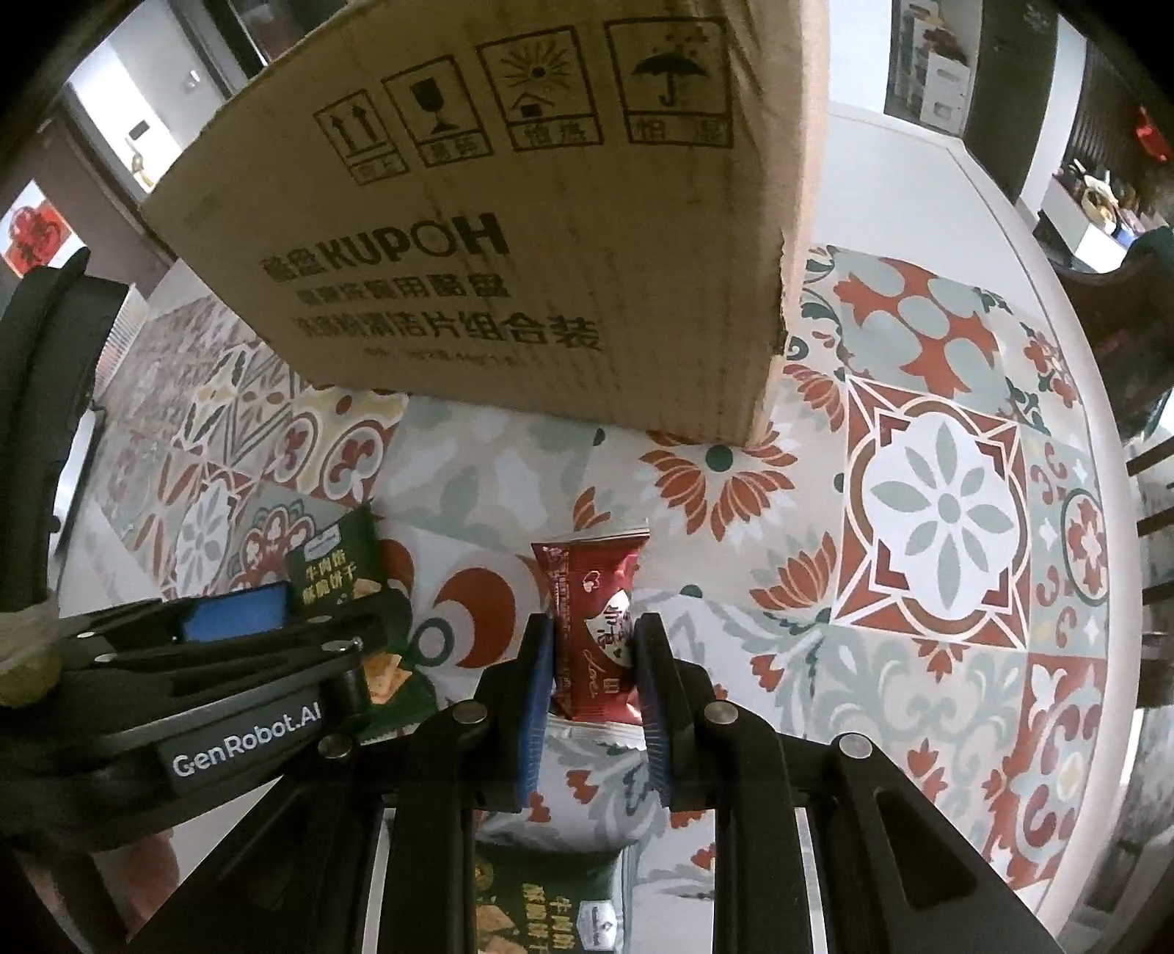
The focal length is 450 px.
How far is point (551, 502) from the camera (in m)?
0.158
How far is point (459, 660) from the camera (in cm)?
14.3
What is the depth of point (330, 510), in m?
0.178
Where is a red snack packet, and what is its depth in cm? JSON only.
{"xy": [588, 574], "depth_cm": 11.5}
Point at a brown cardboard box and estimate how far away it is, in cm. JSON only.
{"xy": [519, 203], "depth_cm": 7.5}
